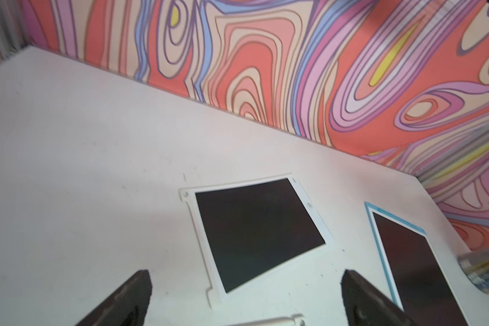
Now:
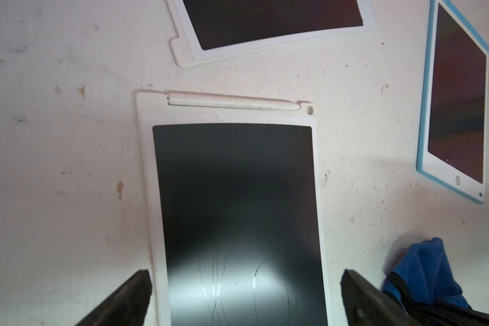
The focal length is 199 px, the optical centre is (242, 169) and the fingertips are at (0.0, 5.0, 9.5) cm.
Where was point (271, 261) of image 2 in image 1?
out of view
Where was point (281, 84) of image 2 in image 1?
[278, 303]
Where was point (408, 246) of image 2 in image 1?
out of view
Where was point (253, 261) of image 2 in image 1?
out of view
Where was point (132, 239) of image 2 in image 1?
out of view
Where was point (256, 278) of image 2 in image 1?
out of view
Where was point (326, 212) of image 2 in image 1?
out of view
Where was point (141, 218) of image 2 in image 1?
out of view
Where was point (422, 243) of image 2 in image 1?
out of view
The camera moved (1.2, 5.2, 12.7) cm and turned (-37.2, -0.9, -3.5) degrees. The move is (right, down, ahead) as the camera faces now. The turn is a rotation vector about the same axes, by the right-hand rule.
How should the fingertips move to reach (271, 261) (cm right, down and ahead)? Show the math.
Same point in image 1: out of view, so can't triangulate
Estimated depth ≈ 17.1 cm
Right of the camera ≈ 2.4 cm
Down from the camera ≈ 7.5 cm
Offset = (right, down, depth) - fingertips = (2.4, 7.5, 17.1) - (0.0, 5.0, 9.5) = (2.4, 2.5, 7.6) cm
Between the fingers? no
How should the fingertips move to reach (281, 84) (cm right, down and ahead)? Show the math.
Same point in image 1: (278, 303)
Lens distortion: small, but non-square pixels can throw off triangulation
Estimated depth ≈ 18.6 cm
Right of the camera ≈ 3.7 cm
Down from the camera ≈ -7.5 cm
Offset = (right, down, depth) - fingertips = (3.7, -7.5, 18.6) - (0.0, 5.0, 9.5) = (3.7, -12.5, 9.1) cm
Between the fingers? no
